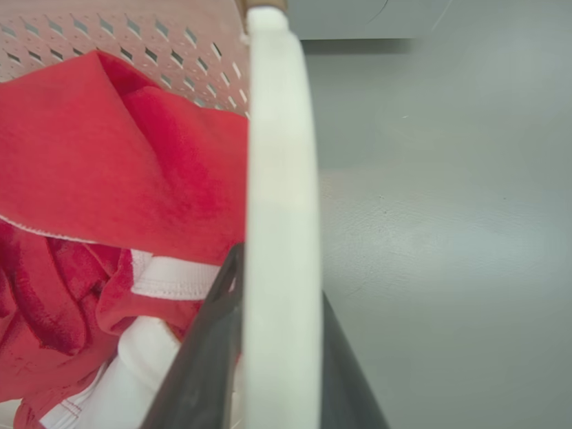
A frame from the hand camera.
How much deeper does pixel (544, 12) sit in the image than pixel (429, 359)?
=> 83 millimetres
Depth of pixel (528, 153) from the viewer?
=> 332 millimetres
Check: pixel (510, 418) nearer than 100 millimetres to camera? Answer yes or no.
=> no
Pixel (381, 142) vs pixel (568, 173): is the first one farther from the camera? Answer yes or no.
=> no
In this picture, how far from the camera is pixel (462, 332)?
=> 301 millimetres
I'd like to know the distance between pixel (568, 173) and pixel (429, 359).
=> 231 millimetres
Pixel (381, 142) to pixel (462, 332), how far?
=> 190 millimetres
